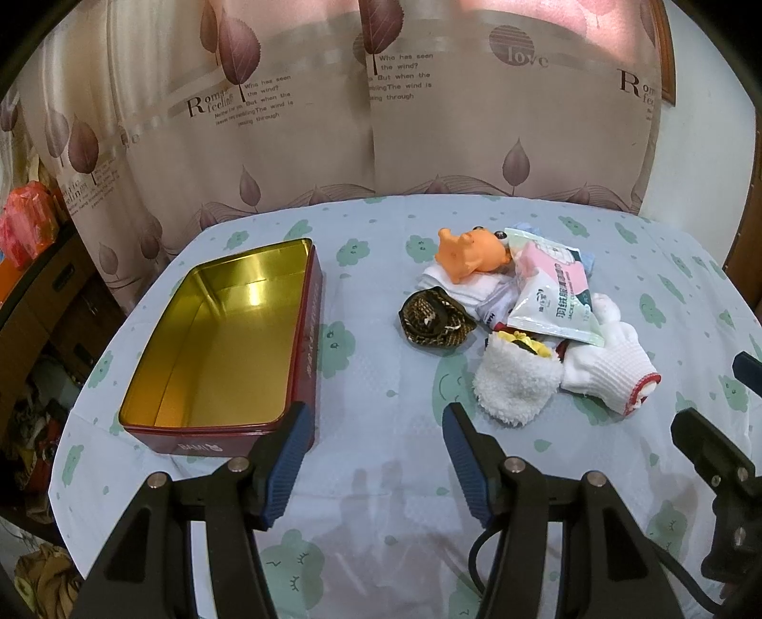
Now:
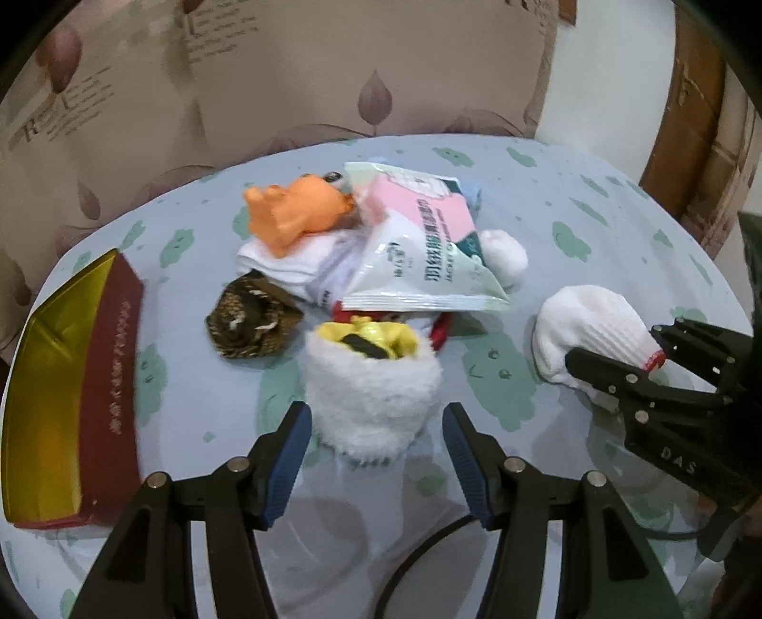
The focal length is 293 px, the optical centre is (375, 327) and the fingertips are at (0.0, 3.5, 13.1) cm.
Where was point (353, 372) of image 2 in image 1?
[521, 359]
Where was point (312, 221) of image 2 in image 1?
[484, 264]
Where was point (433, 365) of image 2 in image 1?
[559, 366]
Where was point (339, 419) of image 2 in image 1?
[500, 390]
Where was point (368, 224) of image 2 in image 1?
[521, 275]
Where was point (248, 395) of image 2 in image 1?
[429, 371]
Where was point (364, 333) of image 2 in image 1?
[523, 340]
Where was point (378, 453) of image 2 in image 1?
[516, 417]
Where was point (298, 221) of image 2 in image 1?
[477, 262]
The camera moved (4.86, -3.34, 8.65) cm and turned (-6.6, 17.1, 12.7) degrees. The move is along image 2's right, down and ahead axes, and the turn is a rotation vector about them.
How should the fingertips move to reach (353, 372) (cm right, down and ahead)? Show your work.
Same point in image 1: (521, 359)
Lens distortion: too large to triangulate
Estimated depth: about 11.1 cm
Right of the camera = (x - centre x) * depth / focal length = (353 - 375) * 11.1 / 293 = -0.8 cm
Down from the camera = (y - centre y) * depth / focal length = (372 - 327) * 11.1 / 293 = 1.7 cm
From the fingertips = (right, down, depth) - fingertips = (-0.8, 1.7, 11.1) - (0.0, 3.5, 13.1) = (-0.8, -1.8, -2.0) cm
Would closing now pinch that exact spot? no
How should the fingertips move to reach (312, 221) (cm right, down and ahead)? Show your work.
Same point in image 1: (484, 264)
Lens distortion: too large to triangulate
Estimated depth: about 18.8 cm
Right of the camera: about -4.3 cm
Down from the camera: about -7.3 cm
From the fingertips = (right, down, depth) - fingertips = (-4.3, -7.3, 18.8) - (0.0, 3.5, 13.1) = (-4.3, -10.8, 5.7) cm
Would closing now pinch that exact spot? no
